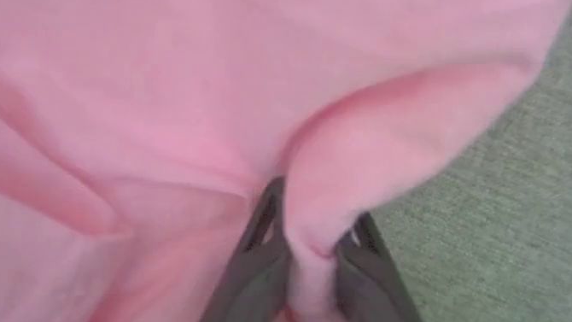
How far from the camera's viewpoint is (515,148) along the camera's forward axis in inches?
3.69

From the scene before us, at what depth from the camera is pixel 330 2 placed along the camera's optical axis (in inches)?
3.66

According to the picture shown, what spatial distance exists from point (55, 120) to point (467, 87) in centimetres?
10.0

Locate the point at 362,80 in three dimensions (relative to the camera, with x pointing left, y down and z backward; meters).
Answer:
(-0.018, -0.018, -0.096)

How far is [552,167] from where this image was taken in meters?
0.09

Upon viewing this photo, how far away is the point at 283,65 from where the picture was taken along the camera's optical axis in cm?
9.6

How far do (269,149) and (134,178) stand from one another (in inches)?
1.37

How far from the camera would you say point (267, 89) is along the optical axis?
0.10 metres

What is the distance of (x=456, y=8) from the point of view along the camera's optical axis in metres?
0.09

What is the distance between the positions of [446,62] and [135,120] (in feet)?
0.24

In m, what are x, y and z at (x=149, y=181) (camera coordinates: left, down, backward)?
(0.033, 0.005, -0.105)

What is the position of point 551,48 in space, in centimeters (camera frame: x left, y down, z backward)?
(-5.9, -2.5, -9.1)

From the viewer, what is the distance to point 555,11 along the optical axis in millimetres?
90

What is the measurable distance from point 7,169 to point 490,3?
124 millimetres

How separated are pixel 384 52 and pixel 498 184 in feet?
0.13

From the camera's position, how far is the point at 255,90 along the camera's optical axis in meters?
0.10

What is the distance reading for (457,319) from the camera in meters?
0.10

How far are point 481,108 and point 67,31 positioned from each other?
10.0cm
